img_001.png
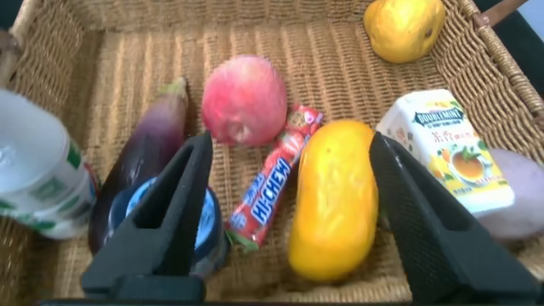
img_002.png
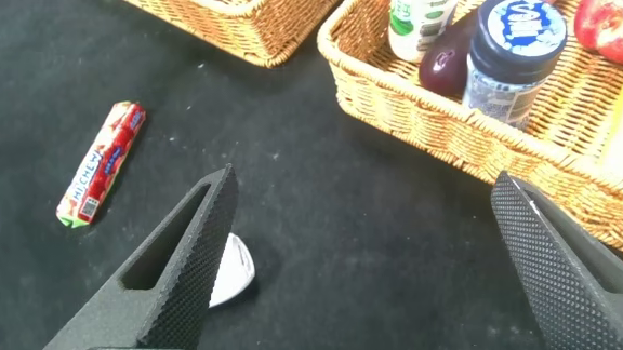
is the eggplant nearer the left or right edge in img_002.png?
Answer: right
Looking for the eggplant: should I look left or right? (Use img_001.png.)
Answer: left
